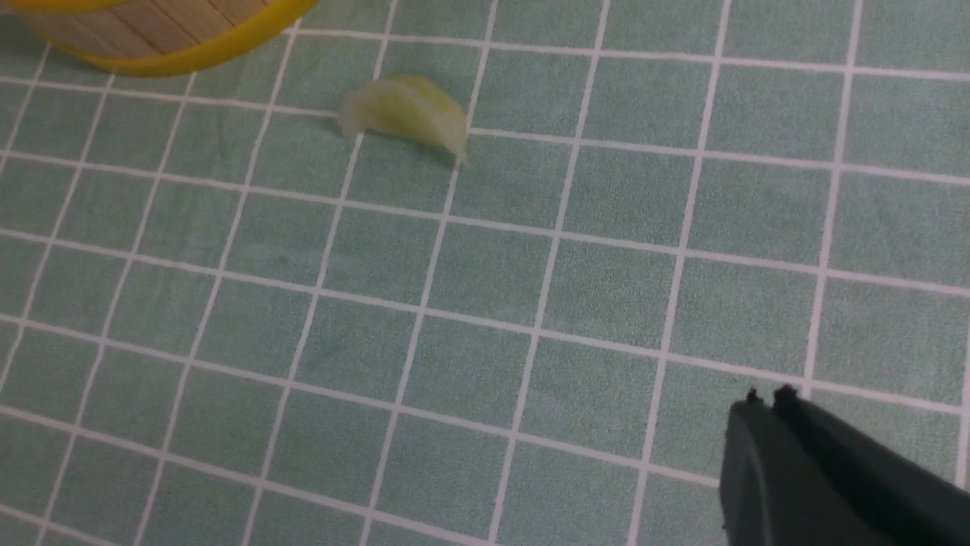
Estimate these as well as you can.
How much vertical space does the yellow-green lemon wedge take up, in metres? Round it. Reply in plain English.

The yellow-green lemon wedge stands 0.03 meters high.

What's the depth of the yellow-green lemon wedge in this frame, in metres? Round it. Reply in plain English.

The picture puts the yellow-green lemon wedge at a depth of 0.28 meters.

